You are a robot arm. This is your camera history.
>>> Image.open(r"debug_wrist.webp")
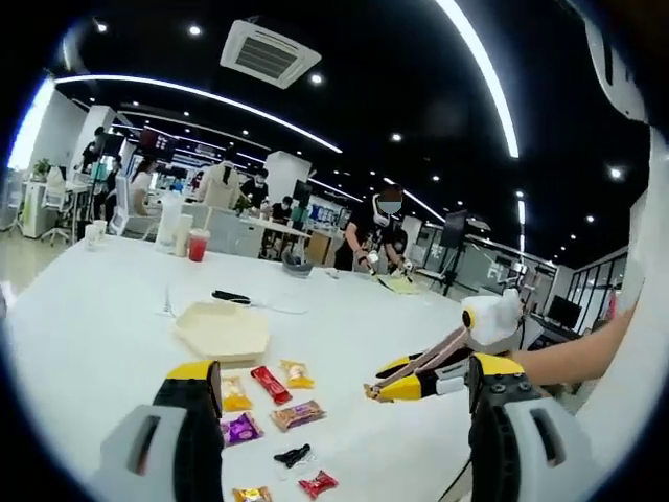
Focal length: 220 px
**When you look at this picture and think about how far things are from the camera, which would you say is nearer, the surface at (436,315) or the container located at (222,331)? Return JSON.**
{"value": "container located at (222,331)"}

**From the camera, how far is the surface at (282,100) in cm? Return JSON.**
{"value_cm": 293.5}

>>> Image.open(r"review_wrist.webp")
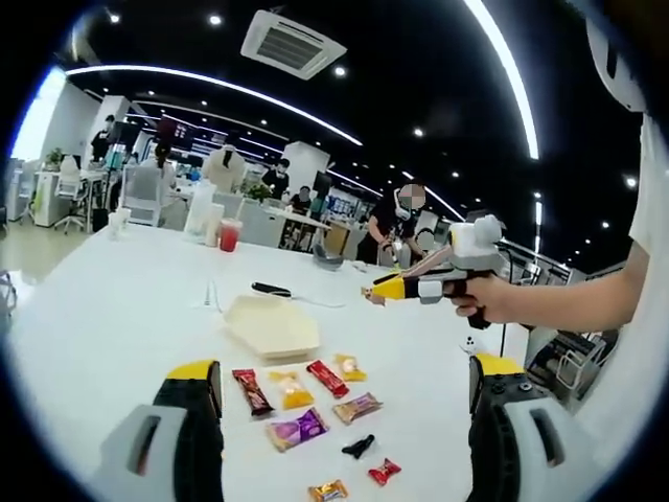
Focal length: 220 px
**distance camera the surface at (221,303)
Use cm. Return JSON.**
{"value_cm": 46.4}

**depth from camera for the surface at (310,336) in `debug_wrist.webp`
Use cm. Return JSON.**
{"value_cm": 56.1}

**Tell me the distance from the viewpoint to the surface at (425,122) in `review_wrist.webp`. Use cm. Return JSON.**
{"value_cm": 290.9}

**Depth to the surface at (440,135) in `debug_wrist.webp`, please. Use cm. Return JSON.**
{"value_cm": 284.1}

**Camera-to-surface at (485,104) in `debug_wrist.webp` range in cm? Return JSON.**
{"value_cm": 170.1}

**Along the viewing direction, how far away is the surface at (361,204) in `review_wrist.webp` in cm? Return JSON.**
{"value_cm": 581.1}

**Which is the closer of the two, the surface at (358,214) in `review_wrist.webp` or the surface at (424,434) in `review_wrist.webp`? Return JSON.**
{"value": "surface at (424,434) in `review_wrist.webp`"}

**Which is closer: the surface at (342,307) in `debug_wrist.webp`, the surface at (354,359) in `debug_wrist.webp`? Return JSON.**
{"value": "surface at (354,359) in `debug_wrist.webp`"}

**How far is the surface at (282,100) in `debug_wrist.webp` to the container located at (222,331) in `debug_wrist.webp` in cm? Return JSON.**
{"value_cm": 383.7}

